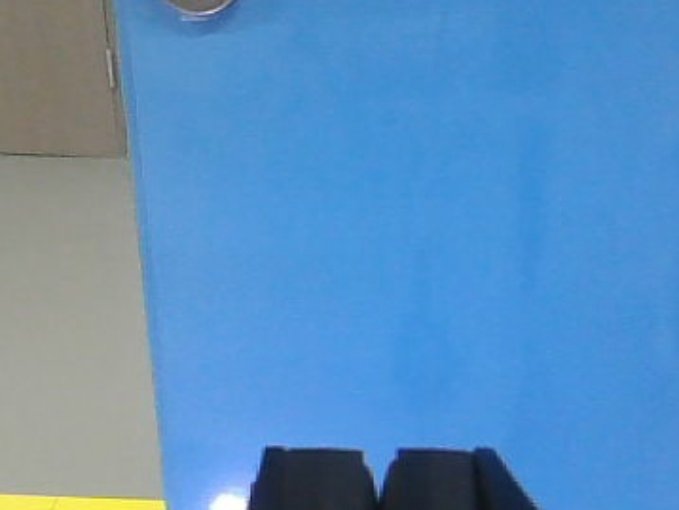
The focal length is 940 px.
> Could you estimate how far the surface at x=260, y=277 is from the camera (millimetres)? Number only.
527
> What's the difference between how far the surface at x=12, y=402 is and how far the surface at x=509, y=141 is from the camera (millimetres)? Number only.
1349
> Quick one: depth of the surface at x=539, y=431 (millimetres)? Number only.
543
